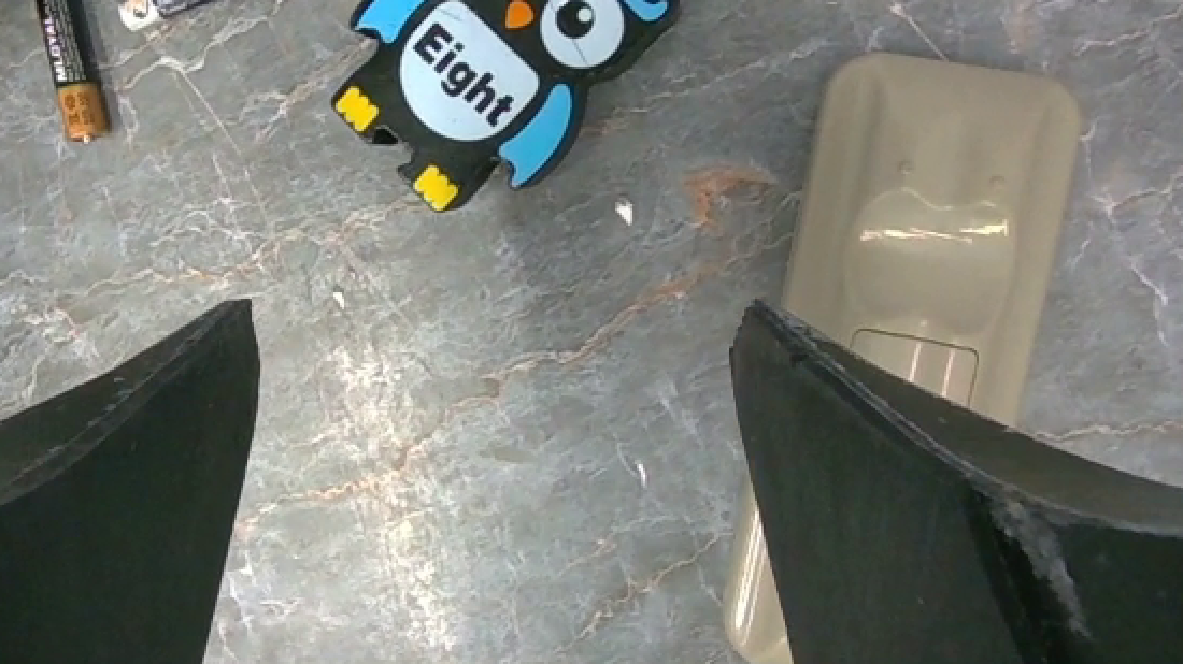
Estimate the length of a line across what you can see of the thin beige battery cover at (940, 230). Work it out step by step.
Real span ≈ 5.2 cm
Edge pixels: (802, 199), (1052, 256)
Apparent span = √((1052 - 802)² + (256 - 199)²) = 256 px
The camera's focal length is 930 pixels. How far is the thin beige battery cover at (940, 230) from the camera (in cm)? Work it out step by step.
Depth = focal length × real span / apparent span = 930 × 5.2 / 256 = 18.9 cm
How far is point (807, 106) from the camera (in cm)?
20.5
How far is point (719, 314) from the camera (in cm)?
21.1
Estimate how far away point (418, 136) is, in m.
0.204
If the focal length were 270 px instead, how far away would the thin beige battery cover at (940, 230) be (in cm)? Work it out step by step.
Depth = focal length × real span / apparent span = 270 × 5.2 / 256 = 5.5 cm
